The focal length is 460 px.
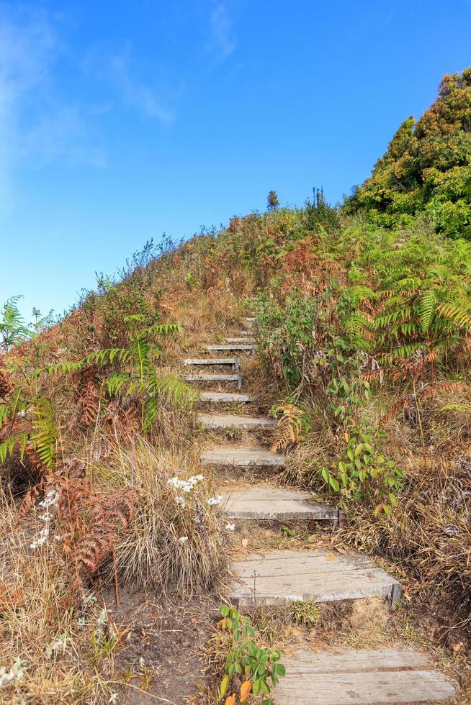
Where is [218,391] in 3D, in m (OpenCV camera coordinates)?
(-0.22, 0.51, 6.01)

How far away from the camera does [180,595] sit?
2.98m

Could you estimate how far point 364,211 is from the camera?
53.5 ft

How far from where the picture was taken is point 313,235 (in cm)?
941

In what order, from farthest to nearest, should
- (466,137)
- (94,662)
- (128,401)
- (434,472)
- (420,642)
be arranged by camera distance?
(466,137)
(128,401)
(434,472)
(420,642)
(94,662)

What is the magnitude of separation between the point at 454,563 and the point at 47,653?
99.2 inches

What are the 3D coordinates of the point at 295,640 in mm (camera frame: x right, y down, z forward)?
(375, 1798, 2863)

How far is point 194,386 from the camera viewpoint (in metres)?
5.82

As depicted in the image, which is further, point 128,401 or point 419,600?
point 128,401

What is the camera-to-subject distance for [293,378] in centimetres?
491

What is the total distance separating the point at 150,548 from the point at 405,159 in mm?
15707

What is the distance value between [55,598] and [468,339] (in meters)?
4.32

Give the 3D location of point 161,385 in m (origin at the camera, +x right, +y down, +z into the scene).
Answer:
(-0.61, 0.28, 3.82)

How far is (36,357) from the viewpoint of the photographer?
205 inches

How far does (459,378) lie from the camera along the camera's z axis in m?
4.78

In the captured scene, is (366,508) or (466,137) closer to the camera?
(366,508)

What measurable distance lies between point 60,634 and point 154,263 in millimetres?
8252

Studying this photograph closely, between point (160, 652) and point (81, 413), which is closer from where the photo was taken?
point (160, 652)

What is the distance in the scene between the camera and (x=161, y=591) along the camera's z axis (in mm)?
2996

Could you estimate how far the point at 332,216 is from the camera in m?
10.9

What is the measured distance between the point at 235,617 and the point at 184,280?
6.97m

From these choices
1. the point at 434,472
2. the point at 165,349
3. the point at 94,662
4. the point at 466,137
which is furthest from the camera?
the point at 466,137

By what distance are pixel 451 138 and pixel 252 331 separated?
1096 centimetres
